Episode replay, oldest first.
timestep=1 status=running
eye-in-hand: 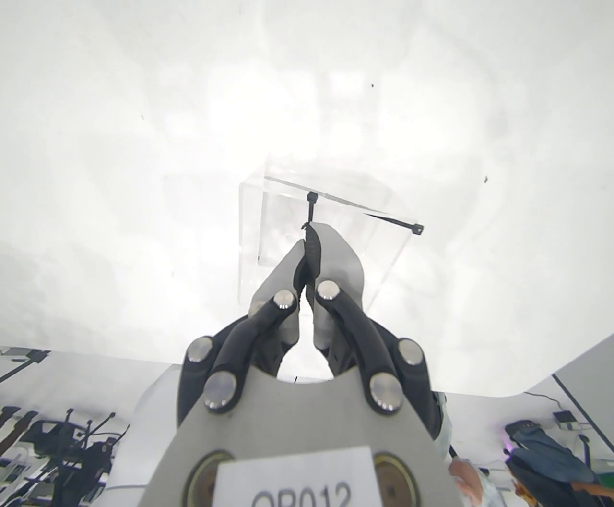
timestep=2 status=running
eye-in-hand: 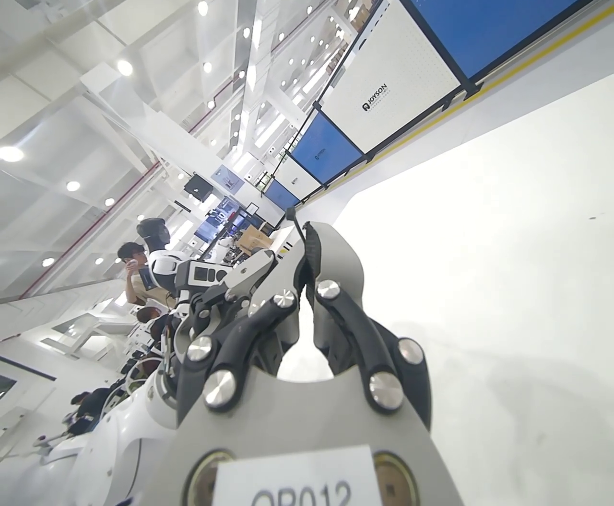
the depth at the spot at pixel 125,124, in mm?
3375 mm
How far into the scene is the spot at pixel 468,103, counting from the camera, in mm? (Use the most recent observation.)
1787 mm
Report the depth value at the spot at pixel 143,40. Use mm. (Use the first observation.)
105 mm
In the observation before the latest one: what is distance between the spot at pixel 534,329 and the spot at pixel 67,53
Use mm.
411 mm
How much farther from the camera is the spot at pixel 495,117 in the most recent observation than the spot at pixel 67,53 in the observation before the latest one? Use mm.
1302 mm
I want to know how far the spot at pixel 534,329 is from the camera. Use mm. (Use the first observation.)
214 mm
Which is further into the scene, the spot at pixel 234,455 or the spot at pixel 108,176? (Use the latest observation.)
the spot at pixel 108,176
